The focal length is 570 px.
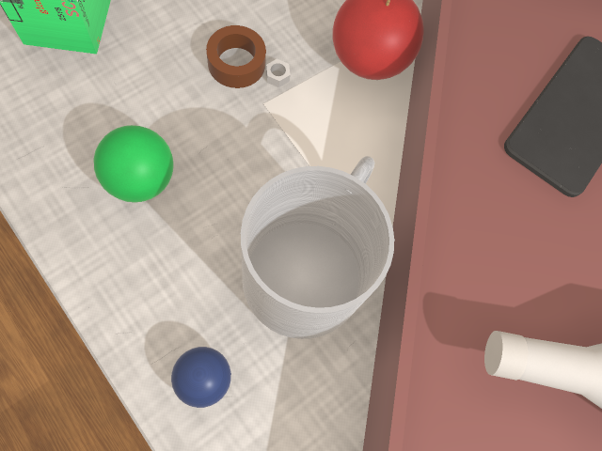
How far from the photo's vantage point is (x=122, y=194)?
40.4 cm

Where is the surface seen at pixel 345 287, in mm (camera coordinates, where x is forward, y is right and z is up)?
(428, 34, -47)

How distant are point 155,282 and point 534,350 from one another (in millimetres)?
269

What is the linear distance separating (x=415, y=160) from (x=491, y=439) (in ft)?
0.677

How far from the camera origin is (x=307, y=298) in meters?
0.422

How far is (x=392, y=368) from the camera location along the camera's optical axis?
0.354m

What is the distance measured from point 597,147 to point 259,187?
0.947 ft

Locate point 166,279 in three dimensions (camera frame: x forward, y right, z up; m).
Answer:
(0.422, -0.100, -0.040)

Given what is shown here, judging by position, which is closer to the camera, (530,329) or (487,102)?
(530,329)

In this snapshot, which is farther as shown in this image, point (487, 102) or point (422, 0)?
point (422, 0)

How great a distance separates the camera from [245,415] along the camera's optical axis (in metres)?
0.395

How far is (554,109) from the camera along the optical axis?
1.606 ft

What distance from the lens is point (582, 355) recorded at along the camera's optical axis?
374mm

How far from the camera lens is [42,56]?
47.5cm

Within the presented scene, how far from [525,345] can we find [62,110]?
39.2 cm

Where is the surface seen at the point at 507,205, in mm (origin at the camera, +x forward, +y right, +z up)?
(464, 169, 17)

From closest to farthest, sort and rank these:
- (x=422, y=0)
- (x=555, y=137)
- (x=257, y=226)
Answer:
(x=257, y=226) → (x=555, y=137) → (x=422, y=0)

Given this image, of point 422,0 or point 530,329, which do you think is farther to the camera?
point 422,0

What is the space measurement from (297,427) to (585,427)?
0.209m

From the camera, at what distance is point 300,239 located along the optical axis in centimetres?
43.7

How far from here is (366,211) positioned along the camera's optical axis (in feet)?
1.208

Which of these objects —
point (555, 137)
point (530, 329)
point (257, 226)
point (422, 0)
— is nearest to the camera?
point (257, 226)
